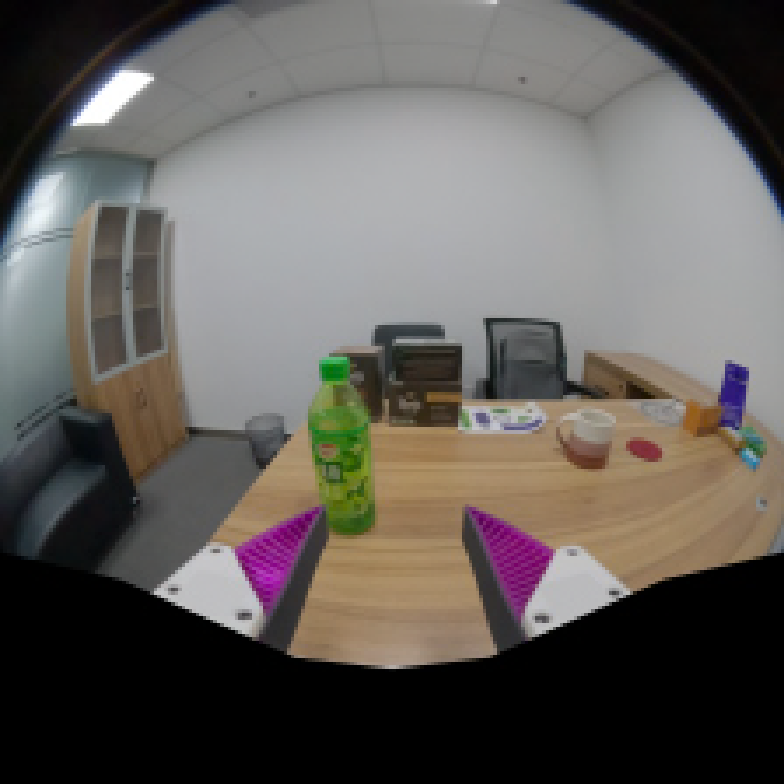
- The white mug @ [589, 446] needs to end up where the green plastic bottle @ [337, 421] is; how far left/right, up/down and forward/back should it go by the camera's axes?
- left 365 mm / up 60 mm / back 124 mm
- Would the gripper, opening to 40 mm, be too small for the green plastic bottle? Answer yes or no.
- yes
